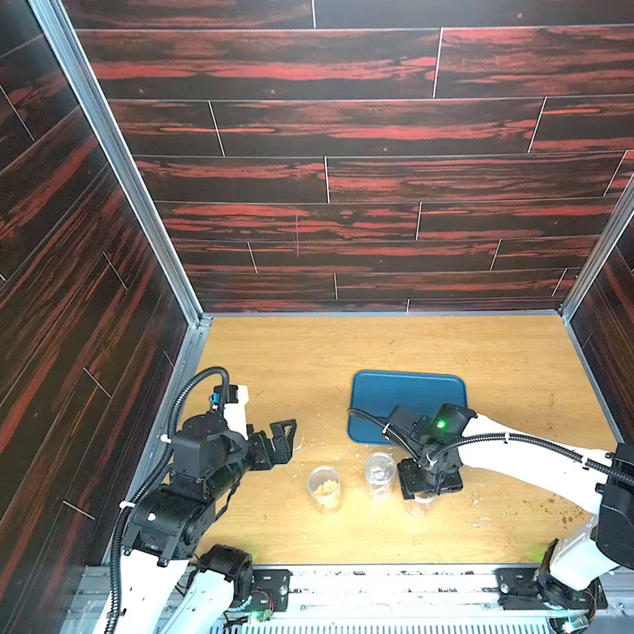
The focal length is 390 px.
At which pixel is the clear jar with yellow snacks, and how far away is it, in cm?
(324, 481), 81.9 cm
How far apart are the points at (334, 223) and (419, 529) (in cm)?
75.0
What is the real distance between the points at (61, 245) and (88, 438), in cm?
38.2
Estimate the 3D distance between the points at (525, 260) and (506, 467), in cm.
75.9
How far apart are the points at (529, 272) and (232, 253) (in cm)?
84.9
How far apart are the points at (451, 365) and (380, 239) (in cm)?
40.2
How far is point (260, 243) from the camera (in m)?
1.039
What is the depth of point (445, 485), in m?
0.695
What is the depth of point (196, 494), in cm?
50.2
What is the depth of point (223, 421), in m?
0.531
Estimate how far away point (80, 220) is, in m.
0.766
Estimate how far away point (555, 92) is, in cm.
77.6
